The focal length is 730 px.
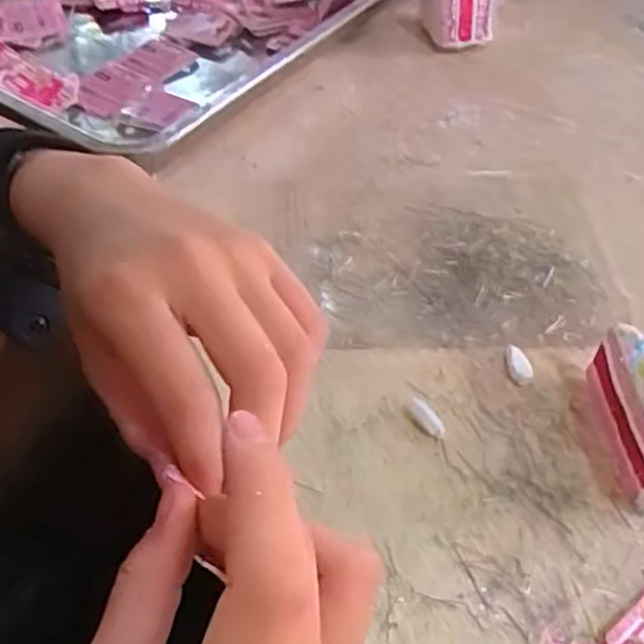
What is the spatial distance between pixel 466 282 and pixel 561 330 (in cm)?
6.3

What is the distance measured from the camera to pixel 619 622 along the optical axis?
311 mm

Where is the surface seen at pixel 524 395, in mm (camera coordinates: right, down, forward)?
(112, 41, 403)

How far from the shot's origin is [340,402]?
0.390 meters

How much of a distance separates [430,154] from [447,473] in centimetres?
26.8

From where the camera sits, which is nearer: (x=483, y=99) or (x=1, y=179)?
(x=1, y=179)

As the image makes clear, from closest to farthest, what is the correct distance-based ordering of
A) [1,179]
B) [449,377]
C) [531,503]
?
[1,179] → [531,503] → [449,377]

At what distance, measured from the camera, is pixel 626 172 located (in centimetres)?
53.0

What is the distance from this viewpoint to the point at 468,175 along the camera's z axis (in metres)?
0.527

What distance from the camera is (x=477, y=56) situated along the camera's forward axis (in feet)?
2.095

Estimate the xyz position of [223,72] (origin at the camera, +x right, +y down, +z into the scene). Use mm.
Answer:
(-82, -206, 613)

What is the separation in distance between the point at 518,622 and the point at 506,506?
56mm

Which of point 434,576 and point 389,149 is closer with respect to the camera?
point 434,576

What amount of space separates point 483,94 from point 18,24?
0.393m

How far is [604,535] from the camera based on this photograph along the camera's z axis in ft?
1.132

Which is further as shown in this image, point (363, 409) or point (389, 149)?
point (389, 149)

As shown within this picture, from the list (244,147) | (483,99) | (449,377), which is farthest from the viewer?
(483,99)

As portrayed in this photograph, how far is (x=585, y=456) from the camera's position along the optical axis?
1.229 ft

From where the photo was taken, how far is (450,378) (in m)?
0.404

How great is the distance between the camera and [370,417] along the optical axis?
38.5 cm

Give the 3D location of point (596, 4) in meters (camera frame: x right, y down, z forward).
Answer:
(0.265, -0.306, 0.722)

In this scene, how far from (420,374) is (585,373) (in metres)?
0.092

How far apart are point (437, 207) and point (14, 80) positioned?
33.3 cm
